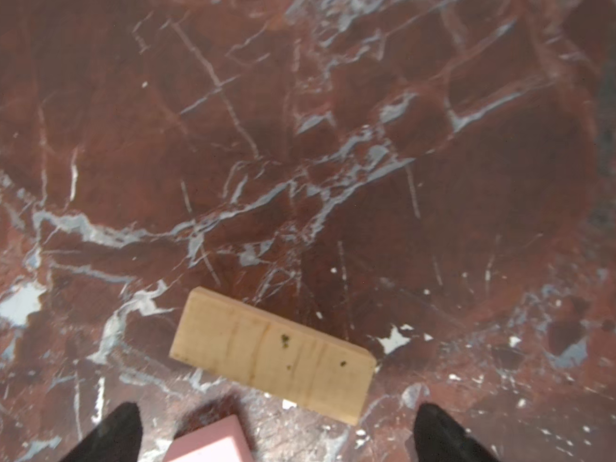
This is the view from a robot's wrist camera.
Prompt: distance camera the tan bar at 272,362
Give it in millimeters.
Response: 118 mm

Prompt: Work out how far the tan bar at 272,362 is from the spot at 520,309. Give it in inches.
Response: 4.3 in

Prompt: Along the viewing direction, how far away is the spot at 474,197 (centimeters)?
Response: 14.5 cm

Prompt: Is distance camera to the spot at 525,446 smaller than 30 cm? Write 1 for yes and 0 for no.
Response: 1

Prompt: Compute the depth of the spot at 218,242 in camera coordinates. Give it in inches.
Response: 5.1 in

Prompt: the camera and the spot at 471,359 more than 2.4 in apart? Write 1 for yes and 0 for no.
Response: 1

